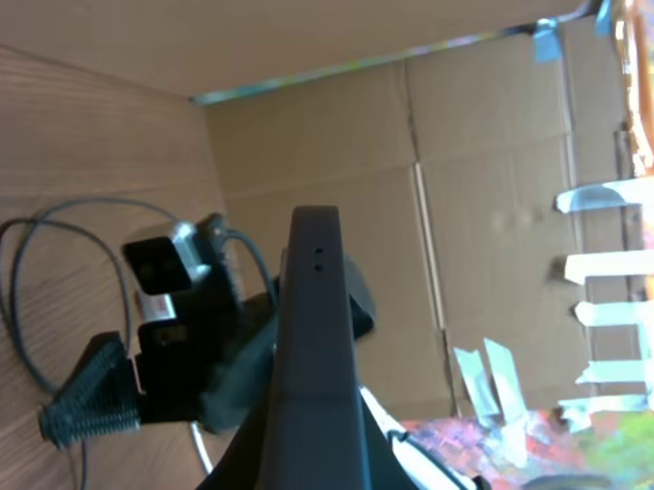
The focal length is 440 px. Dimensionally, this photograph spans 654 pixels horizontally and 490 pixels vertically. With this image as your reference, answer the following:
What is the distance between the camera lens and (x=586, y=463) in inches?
40.16

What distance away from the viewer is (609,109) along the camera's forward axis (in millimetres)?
872

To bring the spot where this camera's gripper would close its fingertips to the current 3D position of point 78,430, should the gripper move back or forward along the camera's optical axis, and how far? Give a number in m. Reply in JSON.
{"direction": "forward", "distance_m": 0.151}

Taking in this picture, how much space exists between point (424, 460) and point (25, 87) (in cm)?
58.8

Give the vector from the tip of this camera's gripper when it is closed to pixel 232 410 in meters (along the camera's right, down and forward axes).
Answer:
(-0.045, 0.049, 0.125)

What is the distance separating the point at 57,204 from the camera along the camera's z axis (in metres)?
0.514

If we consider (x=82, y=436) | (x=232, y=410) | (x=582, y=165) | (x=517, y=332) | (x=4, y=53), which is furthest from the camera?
(x=517, y=332)

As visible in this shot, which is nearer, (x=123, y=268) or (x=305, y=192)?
(x=123, y=268)

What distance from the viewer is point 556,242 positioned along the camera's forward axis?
36.66 inches

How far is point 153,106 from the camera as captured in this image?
767 millimetres

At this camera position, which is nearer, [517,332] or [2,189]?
[2,189]

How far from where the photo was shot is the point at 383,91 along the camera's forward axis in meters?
0.919

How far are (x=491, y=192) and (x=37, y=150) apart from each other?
0.801 m

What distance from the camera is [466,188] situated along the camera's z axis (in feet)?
3.062

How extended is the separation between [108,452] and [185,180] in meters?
0.496

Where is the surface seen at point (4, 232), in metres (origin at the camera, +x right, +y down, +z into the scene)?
(-0.326, -0.013, 0.438)

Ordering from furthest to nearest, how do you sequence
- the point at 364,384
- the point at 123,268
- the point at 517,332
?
the point at 364,384, the point at 517,332, the point at 123,268

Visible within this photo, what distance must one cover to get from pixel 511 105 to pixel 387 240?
1.213 ft

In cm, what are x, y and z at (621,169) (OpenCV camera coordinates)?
(59.0, -15.1, 88.9)

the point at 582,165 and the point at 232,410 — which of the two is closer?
the point at 232,410

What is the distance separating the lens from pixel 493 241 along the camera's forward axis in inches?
37.27

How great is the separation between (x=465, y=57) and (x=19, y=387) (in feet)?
2.961

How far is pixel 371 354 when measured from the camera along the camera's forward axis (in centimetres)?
103.3

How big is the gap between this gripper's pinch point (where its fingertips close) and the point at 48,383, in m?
0.478

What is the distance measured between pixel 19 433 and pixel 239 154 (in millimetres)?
698

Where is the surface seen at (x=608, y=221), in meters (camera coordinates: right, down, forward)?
(0.576, -0.049, 0.910)

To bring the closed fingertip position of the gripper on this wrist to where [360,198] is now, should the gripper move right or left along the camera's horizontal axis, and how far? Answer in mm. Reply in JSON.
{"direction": "right", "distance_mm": 75}
